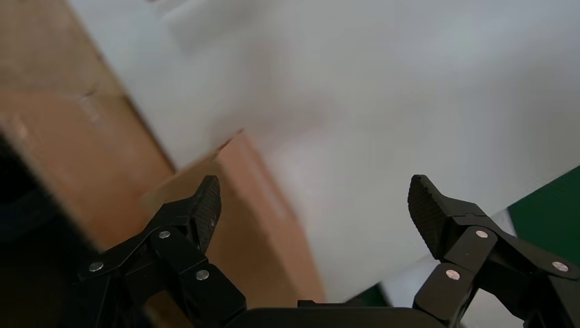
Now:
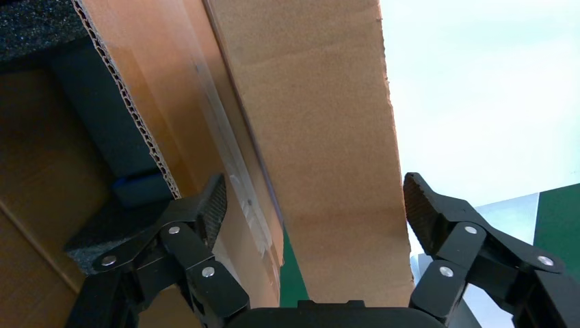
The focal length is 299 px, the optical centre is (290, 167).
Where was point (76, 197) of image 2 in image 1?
out of view
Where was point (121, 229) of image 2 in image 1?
out of view
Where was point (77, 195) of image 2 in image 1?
out of view
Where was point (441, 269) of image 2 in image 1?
on the gripper
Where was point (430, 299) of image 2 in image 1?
on the gripper
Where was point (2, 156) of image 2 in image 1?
out of view
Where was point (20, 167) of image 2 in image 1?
out of view
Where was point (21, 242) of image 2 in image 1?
out of view
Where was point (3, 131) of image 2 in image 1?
out of view
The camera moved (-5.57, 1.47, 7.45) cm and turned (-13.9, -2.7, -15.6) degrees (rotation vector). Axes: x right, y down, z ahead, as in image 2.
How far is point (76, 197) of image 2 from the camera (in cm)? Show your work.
Same point in image 1: out of view, so can't triangulate
Estimated depth ≈ 41.3 cm
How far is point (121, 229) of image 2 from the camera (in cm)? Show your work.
Same point in image 1: out of view, so can't triangulate
Estimated depth ≈ 41.2 cm
